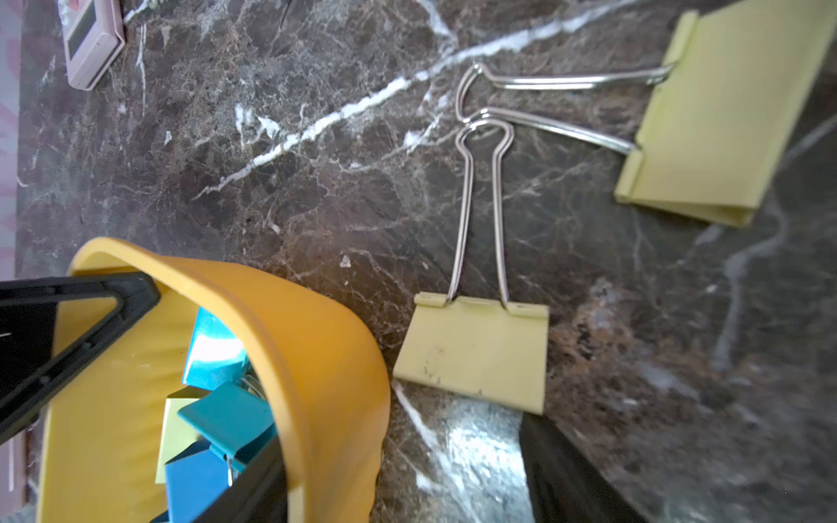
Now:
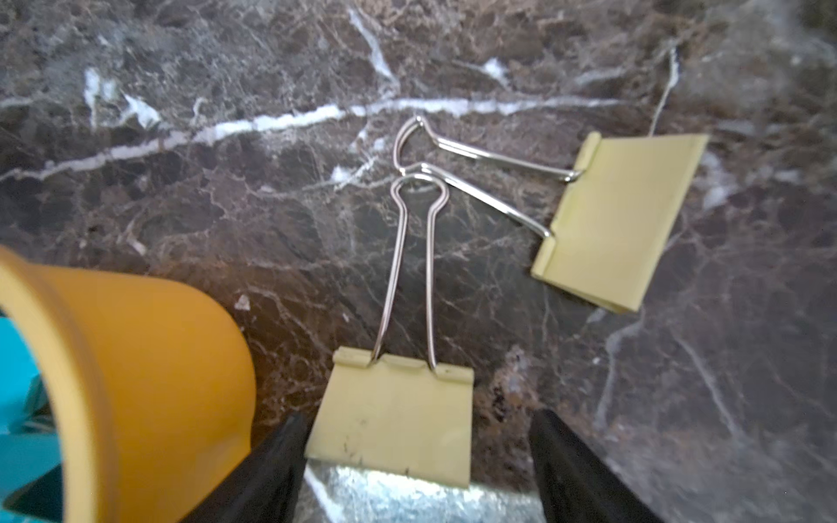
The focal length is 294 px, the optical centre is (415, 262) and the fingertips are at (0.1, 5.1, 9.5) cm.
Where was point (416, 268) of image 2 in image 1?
[486, 211]
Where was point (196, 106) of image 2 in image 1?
[301, 111]
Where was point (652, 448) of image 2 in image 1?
[809, 395]
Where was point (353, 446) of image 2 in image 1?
[432, 369]
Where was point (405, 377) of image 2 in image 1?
[478, 315]
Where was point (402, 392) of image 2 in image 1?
[475, 327]
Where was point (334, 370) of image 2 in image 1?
[416, 310]
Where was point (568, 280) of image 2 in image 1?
[659, 194]
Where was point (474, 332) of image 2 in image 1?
[552, 268]
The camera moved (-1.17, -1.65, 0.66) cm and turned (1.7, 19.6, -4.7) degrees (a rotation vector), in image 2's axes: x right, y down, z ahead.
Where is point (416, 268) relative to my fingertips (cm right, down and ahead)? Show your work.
Same point in image 1: (486, 211)
Lens distortion: small, but non-square pixels can throw off triangulation
Depth ≈ 11.3 cm
Right of the camera = (x - centre x) * depth / focal length = (416 - 415) * 11.3 / 294 = 0.0 cm
Down from the camera = (y - centre y) * depth / focal length = (268 - 262) * 11.3 / 294 = 0.2 cm
From the fingertips = (right, down, depth) - fingertips = (0.0, 0.2, 11.3) - (0.1, 5.1, 9.5) = (-0.1, -4.9, 1.8) cm
Would closing now pinch that exact spot? no
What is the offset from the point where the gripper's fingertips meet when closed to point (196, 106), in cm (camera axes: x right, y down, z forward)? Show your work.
Same point in image 1: (301, 111)
Lens distortion: small
Corrected for the turn = (301, 111) rotated by (-1.7, -19.6, 4.7) degrees = (182, 75)
Disparity in y = 75 - 106 = -31 px
Pixels from centre = 75 - 262 = -187 px
Depth = (focal length * move down - pixels from centre * move ahead) / disparity = (294 * (-1.65) - (-187) * 0.66) / (-31) = (-485.1 - (-123.42)) / (-31) = -361.68 / (-31) = 11.7 cm
Right of the camera ≈ -8.7 cm
Down from the camera ≈ -5.8 cm
From the fingertips = (right, down, depth) - fingertips = (-8.7, -5.8, 11.7) - (0.1, 5.1, 9.5) = (-8.8, -10.9, 2.2) cm
Would closing now pinch that exact spot? no
